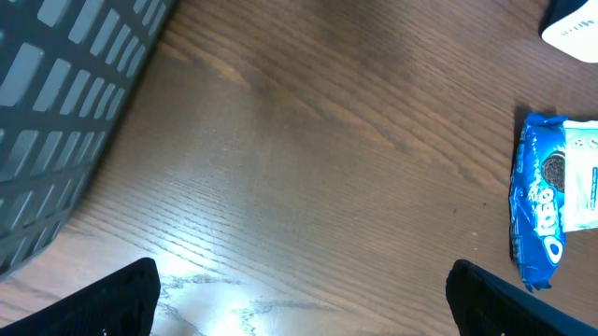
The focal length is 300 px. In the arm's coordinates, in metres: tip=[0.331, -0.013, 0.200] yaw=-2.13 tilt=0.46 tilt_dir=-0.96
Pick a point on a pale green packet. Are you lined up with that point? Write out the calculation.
Pale green packet: at (580, 214)
Going straight down, the gripper lands at: (259, 196)
Offset right in the image ≈ 0.364 m
Offset up in the image ≈ -0.024 m
Image right, in the arm's axes = (cos(yaw), sin(yaw)) = (cos(-2.13), sin(-2.13)) = (-0.531, -0.848)
Image up, in the arm's axes = (-sin(yaw), cos(yaw)) = (0.848, -0.531)
Move = offset right × image right + offset up × image up = 0.364 × (-0.531, -0.848) + (-0.024) × (0.848, -0.531) = (-0.214, -0.296) m
Target = tip + move = (0.331, -0.013) + (-0.214, -0.296) = (0.117, -0.309) m
Length of the move = √((-0.214)² + (-0.296)²) = 0.365 m
Lined up (within 0.02 m)? 0.365 ≥ 0.02, so no
